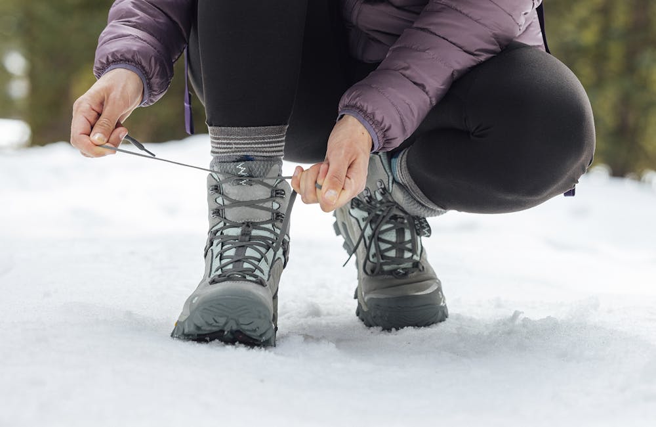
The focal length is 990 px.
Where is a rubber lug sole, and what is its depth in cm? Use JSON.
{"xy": [228, 323], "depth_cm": 108.7}
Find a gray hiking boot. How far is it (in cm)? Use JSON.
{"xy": [241, 256], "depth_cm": 115.2}
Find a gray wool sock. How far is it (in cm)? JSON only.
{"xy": [246, 142], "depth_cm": 116.6}
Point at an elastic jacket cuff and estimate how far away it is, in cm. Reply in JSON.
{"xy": [138, 73], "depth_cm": 117.6}
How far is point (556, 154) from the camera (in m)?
1.16
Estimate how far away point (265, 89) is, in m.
1.15
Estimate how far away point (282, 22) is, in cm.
115.5
